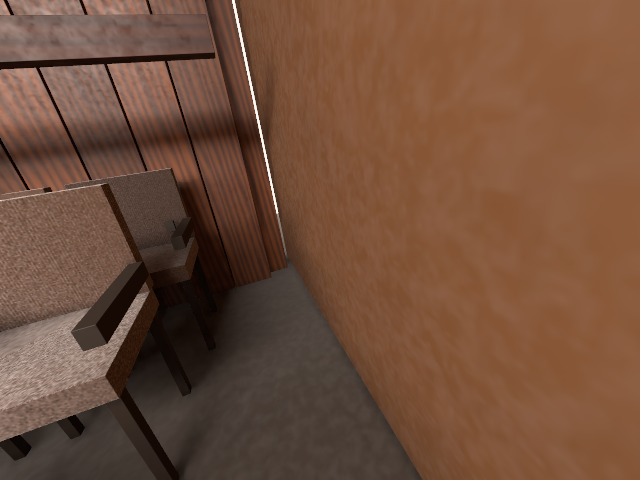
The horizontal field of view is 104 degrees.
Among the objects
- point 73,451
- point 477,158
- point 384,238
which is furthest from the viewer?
point 73,451

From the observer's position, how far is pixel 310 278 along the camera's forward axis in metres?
1.60

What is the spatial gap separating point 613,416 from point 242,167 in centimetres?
179.0

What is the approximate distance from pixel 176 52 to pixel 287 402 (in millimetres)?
1428

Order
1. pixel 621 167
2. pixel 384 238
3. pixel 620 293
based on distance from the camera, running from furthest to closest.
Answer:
pixel 384 238 > pixel 620 293 > pixel 621 167

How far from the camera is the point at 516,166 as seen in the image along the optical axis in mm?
291

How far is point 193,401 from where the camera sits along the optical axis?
109.9 centimetres

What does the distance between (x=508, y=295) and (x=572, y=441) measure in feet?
0.60

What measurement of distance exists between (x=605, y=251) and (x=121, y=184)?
1.73 m

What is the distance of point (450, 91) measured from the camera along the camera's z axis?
0.35m

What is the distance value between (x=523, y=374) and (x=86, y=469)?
55.51 inches

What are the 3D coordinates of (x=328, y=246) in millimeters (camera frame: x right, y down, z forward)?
(36, 27, 1063)

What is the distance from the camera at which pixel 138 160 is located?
1.49 meters

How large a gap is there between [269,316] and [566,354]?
57.32 inches

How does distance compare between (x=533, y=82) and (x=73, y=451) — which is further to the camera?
(x=73, y=451)

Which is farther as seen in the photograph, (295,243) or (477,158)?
(295,243)

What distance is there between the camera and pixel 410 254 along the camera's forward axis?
0.53 metres

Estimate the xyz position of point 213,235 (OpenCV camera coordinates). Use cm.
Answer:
(-75.1, -3.2, 177.2)

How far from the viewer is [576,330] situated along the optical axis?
275 millimetres

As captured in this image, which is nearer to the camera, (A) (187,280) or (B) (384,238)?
(B) (384,238)

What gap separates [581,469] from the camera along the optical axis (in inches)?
12.11

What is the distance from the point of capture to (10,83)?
48.23 inches

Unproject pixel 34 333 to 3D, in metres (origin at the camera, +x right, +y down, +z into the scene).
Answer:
(-0.920, 0.301, 0.809)
